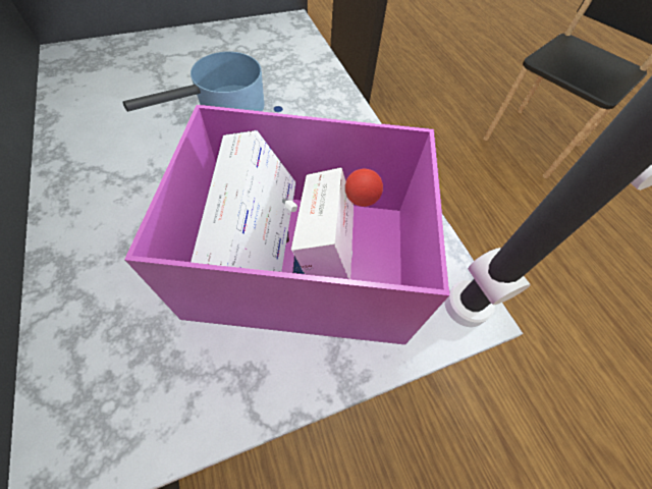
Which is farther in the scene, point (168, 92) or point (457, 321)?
point (168, 92)

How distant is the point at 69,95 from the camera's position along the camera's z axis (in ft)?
2.985

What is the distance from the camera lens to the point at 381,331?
55.7 centimetres

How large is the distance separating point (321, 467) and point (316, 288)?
952mm

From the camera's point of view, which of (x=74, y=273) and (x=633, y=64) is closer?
(x=74, y=273)

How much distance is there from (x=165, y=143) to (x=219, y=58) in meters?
0.267

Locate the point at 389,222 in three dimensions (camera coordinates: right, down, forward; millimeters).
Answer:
(137, -47, 739)

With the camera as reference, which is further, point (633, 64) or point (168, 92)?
point (633, 64)

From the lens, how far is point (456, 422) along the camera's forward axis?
47.56 inches

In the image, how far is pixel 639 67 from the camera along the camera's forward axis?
161.4cm

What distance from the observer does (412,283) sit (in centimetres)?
58.1

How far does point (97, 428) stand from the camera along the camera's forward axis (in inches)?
20.38

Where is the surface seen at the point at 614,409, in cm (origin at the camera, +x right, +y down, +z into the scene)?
(105.2, 59.9, 125.6)

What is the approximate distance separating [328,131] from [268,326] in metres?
0.350

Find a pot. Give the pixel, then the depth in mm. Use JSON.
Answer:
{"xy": [216, 78], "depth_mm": 927}

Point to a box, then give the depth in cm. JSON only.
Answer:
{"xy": [246, 207], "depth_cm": 49.2}

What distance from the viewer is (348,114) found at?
923mm

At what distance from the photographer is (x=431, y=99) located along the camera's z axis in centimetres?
215.9

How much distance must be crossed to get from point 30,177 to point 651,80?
3.361ft
